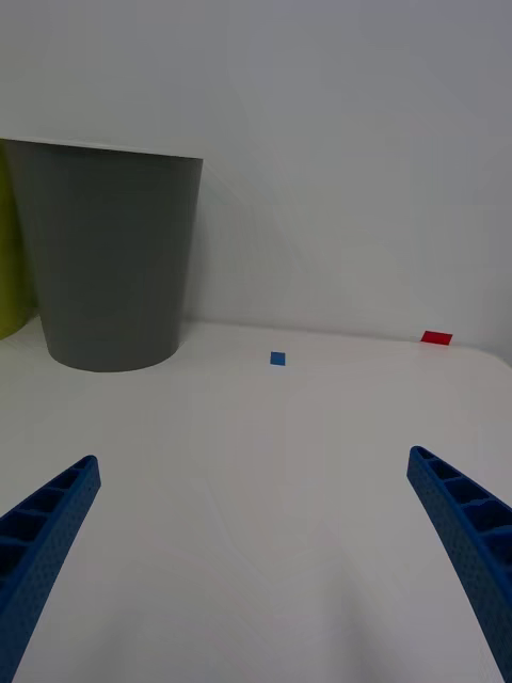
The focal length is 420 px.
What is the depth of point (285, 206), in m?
0.564
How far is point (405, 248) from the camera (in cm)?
58.5
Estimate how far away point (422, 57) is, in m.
0.484
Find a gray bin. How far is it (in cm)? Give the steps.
Pixel: (109, 257)
Edge pixels: (28, 253), (187, 269)
Size in pixels = sqrt((187 - 28)^2 + (269 - 253)^2) = 160 px
Real size ≈ 16.5 cm
Depth = focal length * real size / size in pixels = 420 * 16.5 / 160 = 43.3 cm
